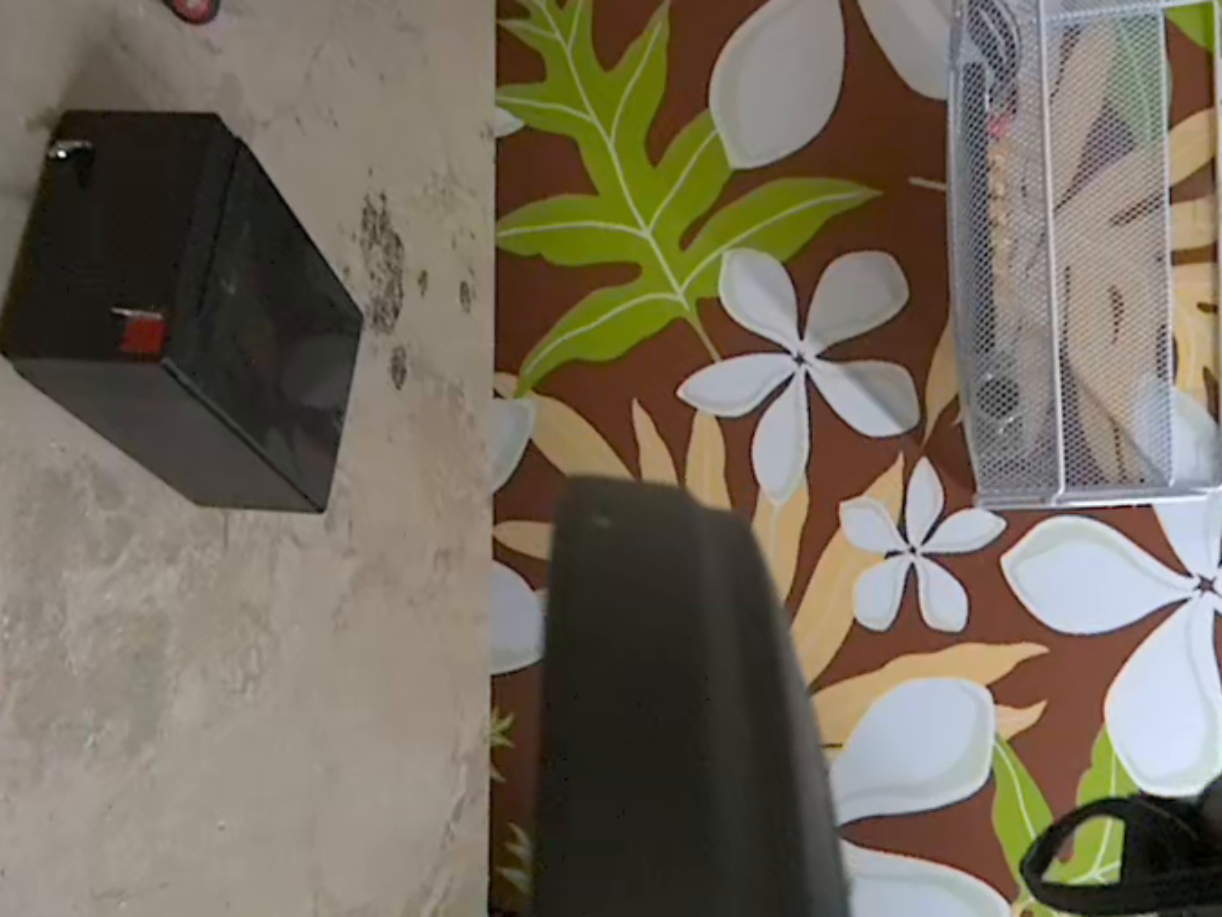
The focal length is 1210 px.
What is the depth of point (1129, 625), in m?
0.720
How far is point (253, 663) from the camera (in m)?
0.440
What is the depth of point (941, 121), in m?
0.716
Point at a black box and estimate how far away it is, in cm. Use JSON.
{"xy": [183, 318], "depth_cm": 30.6}
